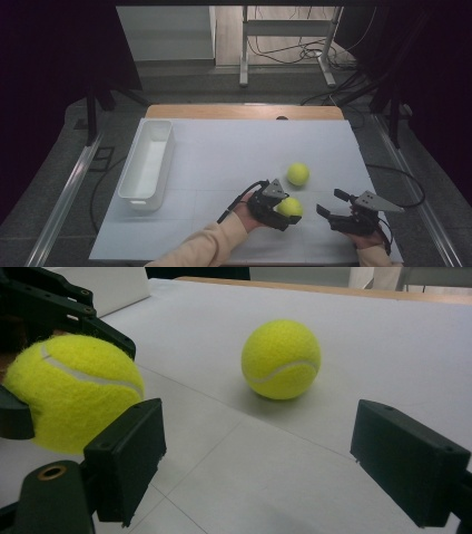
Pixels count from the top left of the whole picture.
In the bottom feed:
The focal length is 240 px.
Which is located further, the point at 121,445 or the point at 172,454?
the point at 172,454

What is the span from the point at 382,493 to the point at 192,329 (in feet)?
1.025

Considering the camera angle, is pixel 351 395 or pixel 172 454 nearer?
pixel 172 454

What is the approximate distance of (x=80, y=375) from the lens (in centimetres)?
11.3

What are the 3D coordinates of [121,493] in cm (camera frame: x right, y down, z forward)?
(-3.2, 2.6, 6.7)

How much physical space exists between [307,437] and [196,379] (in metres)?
0.133

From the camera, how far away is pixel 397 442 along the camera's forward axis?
0.066 m

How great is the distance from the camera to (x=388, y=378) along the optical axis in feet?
0.726

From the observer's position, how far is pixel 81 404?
4.47 inches

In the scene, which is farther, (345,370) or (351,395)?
(345,370)

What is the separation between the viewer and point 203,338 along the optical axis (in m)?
0.334

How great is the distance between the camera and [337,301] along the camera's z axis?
0.374 metres

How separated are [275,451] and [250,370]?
64mm

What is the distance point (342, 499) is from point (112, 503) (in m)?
0.129

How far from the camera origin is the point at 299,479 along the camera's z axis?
15.8cm

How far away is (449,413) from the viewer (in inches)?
7.18

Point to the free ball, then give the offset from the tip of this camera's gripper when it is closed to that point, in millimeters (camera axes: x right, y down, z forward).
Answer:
(282, 359), offset (25, -36, 65)

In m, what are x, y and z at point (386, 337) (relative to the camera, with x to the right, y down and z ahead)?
(0.173, -0.072, 0.275)

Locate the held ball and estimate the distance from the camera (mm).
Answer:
(75, 393), 111 mm
